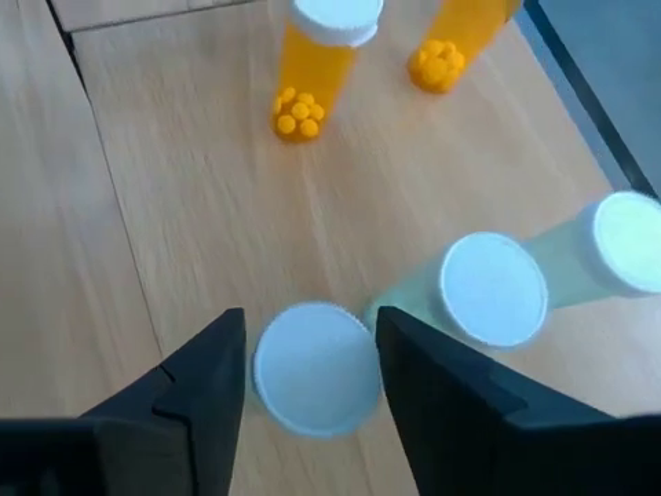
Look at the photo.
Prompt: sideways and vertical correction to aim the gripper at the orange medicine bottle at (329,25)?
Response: 0.3 cm right and 7.0 cm up

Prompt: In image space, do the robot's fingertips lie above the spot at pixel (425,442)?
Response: yes

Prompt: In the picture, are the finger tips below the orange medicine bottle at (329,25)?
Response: yes

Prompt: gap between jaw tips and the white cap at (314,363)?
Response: 2.1 cm

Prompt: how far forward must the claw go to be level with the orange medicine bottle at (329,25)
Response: 3.5 cm

